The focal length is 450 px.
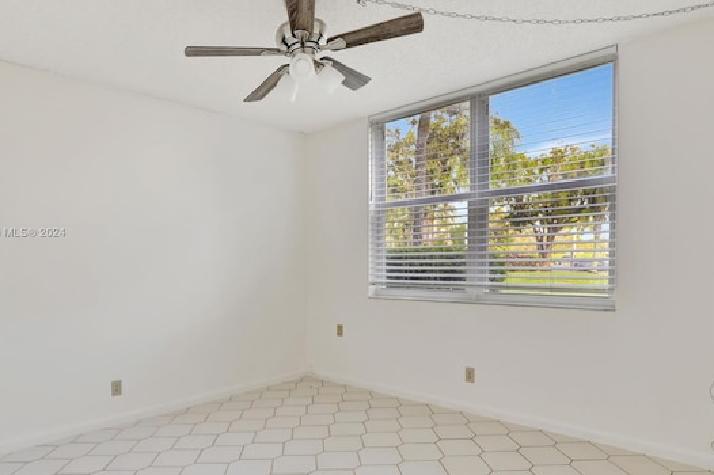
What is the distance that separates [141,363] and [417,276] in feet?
6.93

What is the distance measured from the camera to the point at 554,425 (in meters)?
2.86

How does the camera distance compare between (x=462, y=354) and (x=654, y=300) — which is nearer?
(x=654, y=300)

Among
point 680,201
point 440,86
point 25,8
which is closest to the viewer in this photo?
point 25,8

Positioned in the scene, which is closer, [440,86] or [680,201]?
[680,201]

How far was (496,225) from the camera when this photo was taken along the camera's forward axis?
124 inches

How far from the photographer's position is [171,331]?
10.6 ft

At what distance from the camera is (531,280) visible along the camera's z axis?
9.79 feet

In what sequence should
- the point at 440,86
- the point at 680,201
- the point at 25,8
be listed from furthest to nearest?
the point at 440,86
the point at 680,201
the point at 25,8

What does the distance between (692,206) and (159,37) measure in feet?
9.48

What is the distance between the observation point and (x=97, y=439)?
269 cm

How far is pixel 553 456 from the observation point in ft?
8.35

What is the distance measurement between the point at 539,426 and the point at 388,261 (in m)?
1.56

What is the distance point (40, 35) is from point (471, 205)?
278 centimetres

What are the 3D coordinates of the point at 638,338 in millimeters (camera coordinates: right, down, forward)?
(1525, 549, 2586)

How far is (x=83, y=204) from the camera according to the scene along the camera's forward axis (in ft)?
9.26

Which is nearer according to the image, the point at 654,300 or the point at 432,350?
the point at 654,300

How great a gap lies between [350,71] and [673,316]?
6.86ft

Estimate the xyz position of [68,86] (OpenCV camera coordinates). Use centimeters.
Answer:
(-184, -96, 275)

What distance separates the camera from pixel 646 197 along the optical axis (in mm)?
2570

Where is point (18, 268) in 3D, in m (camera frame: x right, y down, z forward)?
(-2.01, 0.18, 2.55)

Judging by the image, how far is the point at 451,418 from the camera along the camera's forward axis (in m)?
3.11

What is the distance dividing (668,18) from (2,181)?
3708 millimetres
